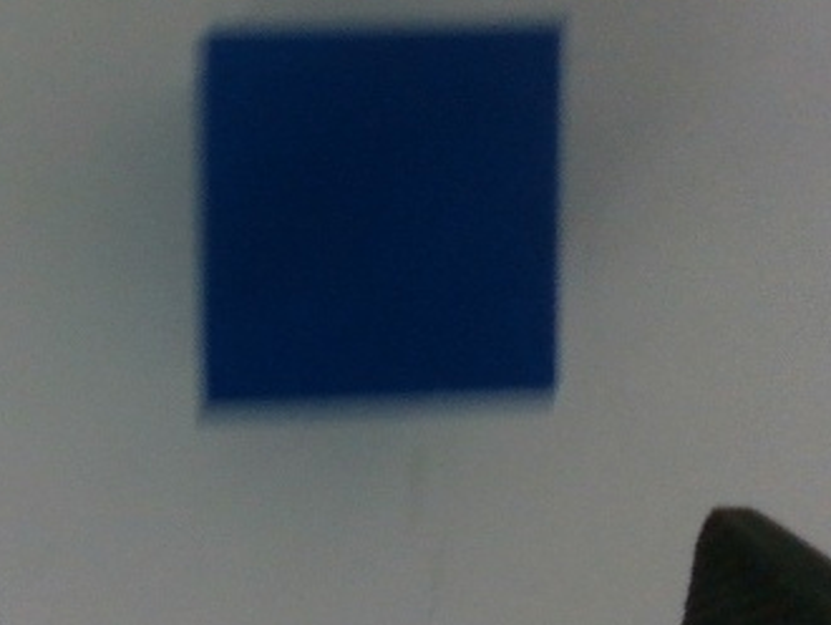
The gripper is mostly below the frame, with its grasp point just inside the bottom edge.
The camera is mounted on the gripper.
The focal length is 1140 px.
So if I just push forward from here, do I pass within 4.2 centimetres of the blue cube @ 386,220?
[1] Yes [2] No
1
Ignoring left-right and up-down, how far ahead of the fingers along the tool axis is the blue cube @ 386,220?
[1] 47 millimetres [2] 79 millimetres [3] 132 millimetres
1
